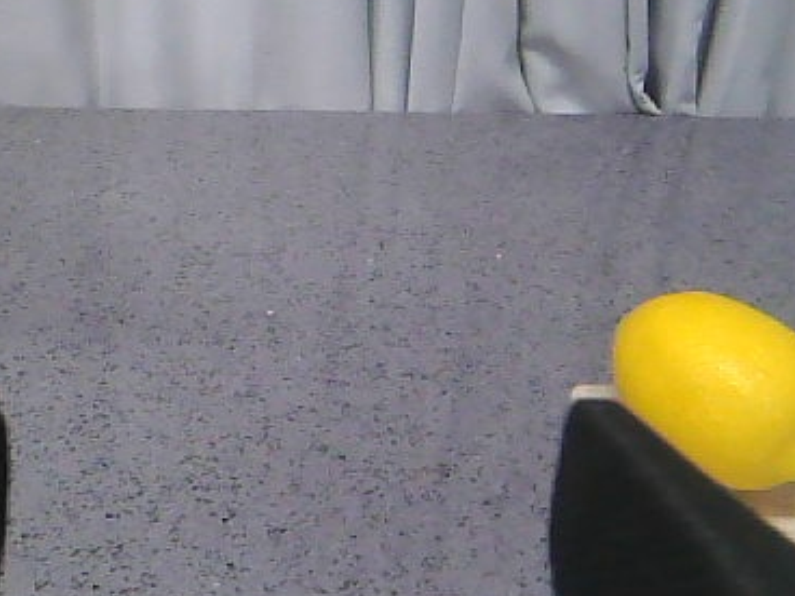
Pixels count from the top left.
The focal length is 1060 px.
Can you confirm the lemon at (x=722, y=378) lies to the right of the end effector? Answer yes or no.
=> Yes
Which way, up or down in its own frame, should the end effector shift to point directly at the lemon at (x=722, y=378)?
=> Down
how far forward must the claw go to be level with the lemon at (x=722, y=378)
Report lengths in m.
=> 0.232 meters
